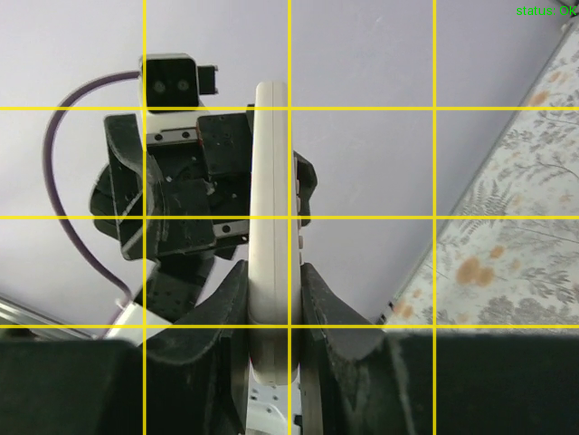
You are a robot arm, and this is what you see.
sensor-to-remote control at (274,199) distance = 5.3 in
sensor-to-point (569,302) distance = 16.3 in
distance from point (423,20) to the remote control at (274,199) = 28.4 in
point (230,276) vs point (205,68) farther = point (205,68)
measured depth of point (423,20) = 28.1 in
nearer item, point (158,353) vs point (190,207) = point (158,353)
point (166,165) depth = 11.3 in
